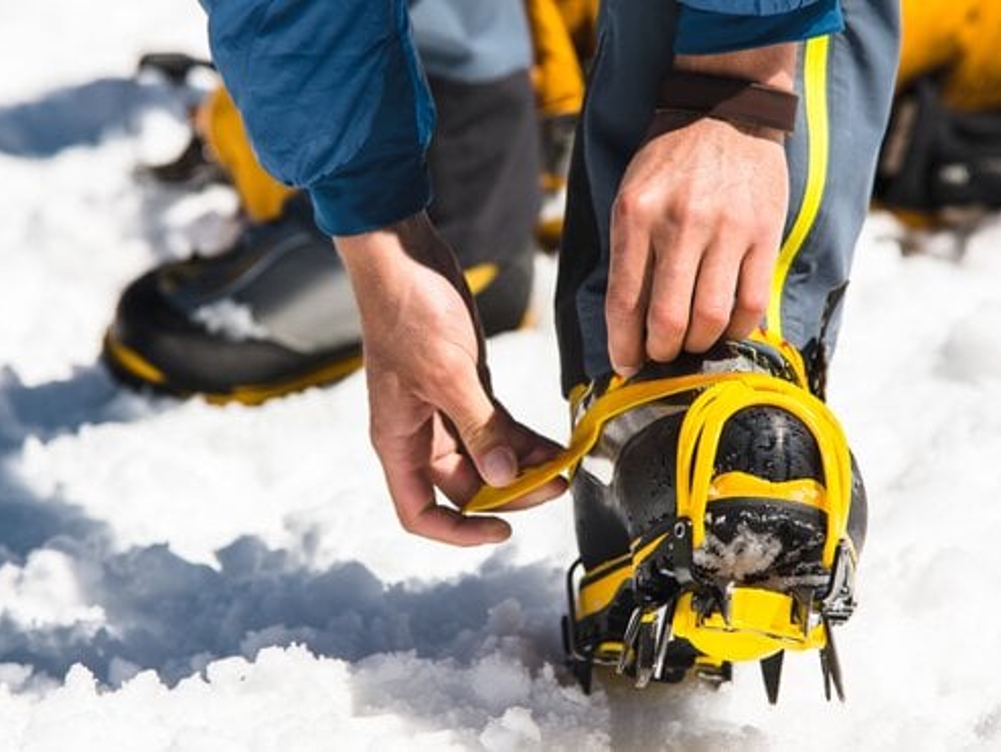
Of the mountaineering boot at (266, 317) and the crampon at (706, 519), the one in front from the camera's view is the crampon.
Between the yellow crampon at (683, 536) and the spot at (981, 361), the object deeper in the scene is the spot at (981, 361).
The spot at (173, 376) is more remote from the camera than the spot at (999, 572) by 39 cm.
